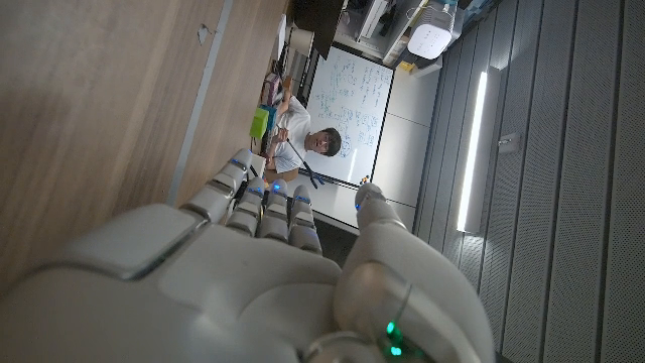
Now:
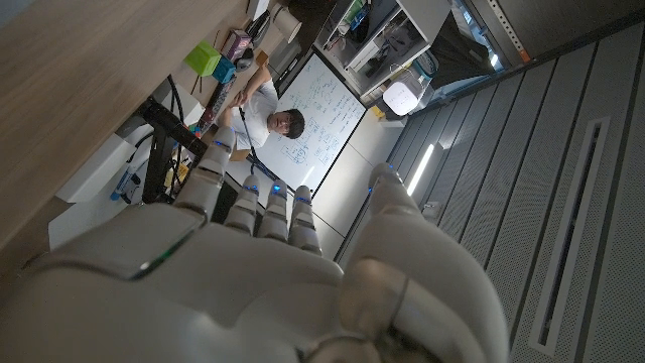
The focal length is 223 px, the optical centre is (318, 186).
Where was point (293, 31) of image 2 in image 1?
[310, 45]
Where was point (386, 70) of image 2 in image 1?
[402, 19]
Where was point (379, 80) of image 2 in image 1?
[398, 33]
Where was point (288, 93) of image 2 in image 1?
[313, 95]
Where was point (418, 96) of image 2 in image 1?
[449, 27]
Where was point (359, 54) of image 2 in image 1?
[367, 19]
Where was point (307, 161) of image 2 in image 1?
[353, 150]
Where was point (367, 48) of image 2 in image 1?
[374, 9]
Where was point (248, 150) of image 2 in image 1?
[298, 168]
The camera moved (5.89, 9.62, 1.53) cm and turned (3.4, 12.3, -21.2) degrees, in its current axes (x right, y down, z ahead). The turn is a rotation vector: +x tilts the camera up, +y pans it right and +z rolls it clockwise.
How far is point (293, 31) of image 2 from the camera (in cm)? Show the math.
Same point in image 1: (310, 45)
Lens distortion: small, but non-square pixels can throw off triangulation
Depth by eye ≈ 89.3 cm
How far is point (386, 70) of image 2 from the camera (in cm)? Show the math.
Same point in image 1: (402, 19)
Lens distortion: small, but non-square pixels can throw off triangulation
Depth by eye ≈ 230.3 cm
